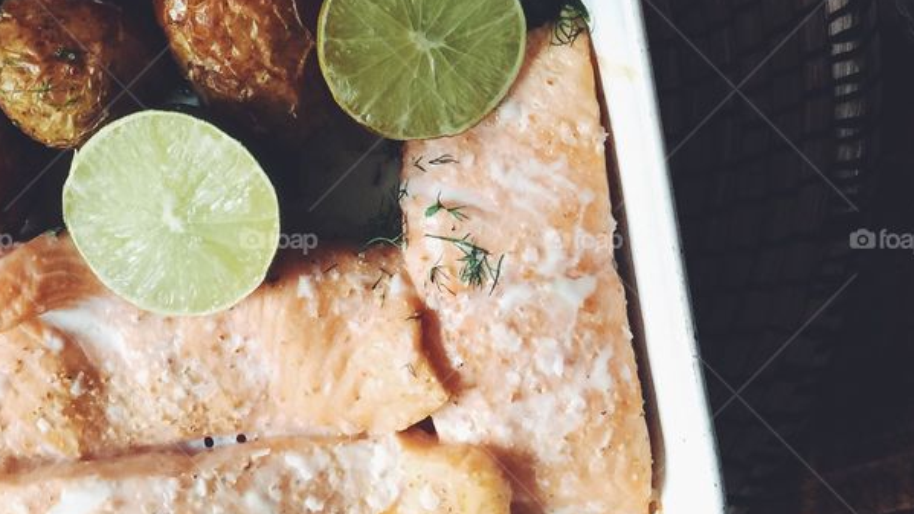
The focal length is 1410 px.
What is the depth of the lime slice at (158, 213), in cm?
33.5
